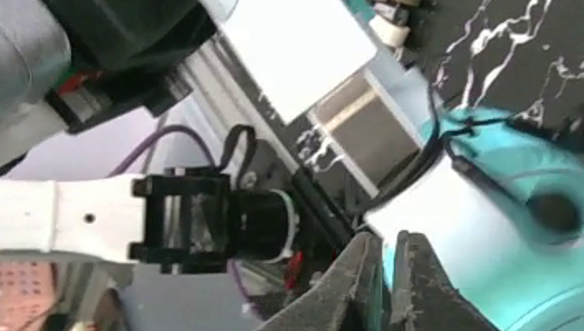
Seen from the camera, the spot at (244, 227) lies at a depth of 61 centimetres.
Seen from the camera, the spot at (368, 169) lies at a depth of 18 centimetres.
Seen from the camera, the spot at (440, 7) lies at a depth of 52 centimetres.
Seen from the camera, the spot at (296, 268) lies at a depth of 64 centimetres.
